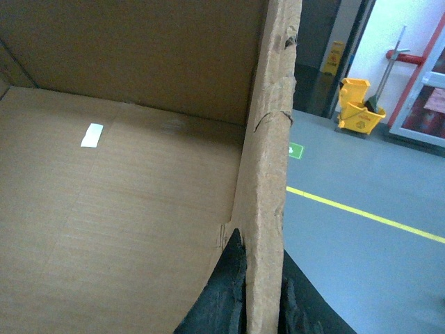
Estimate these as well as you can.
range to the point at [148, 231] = 254 millimeters
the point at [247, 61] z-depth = 235 millimeters
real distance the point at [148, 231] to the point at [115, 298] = 60 millimeters
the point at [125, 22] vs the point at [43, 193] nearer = The point at [125, 22]
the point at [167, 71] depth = 264 millimeters
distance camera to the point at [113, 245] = 246 millimeters
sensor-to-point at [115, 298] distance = 225 millimeters
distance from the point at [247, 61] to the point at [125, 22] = 103 millimeters
